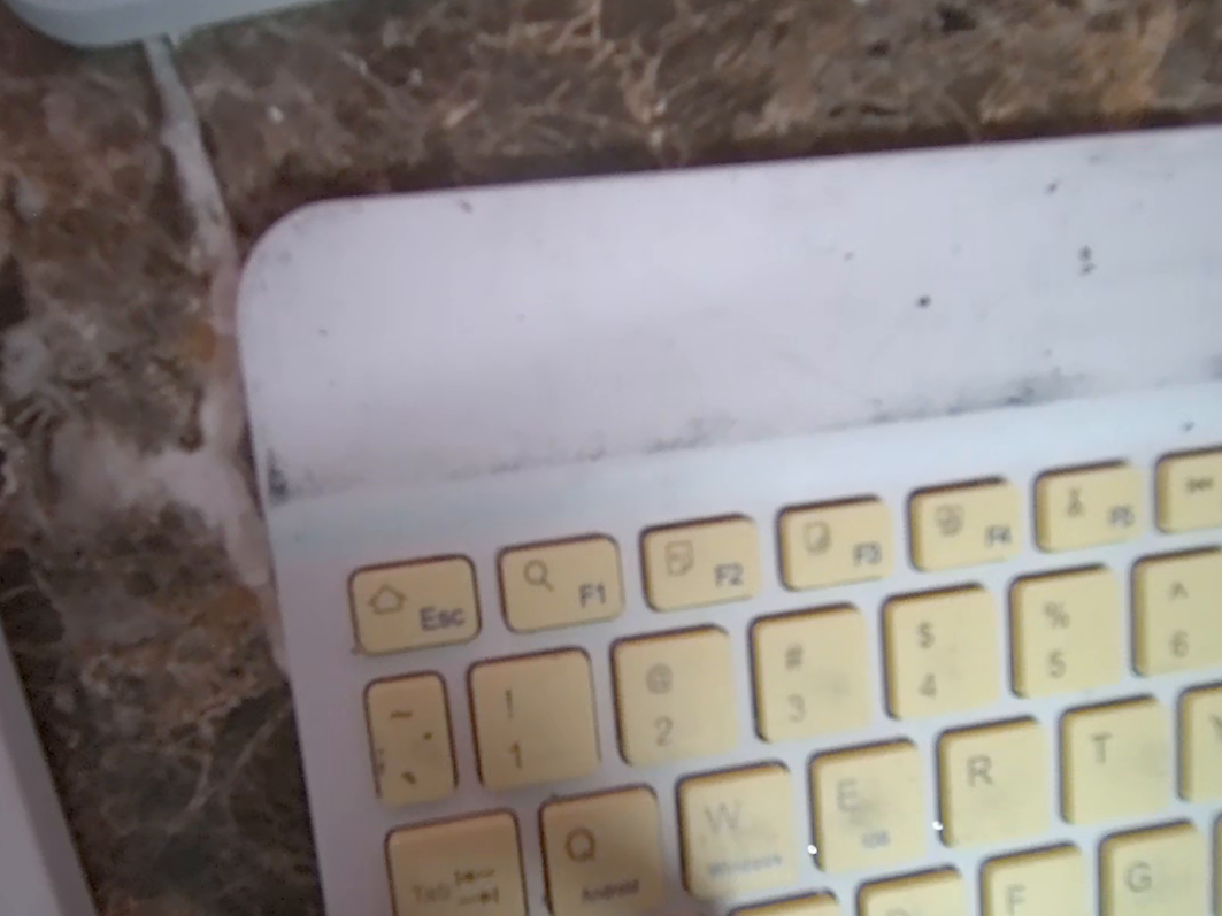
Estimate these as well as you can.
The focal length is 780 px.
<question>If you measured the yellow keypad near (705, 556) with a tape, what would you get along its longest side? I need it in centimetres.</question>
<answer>1.3 centimetres.</answer>
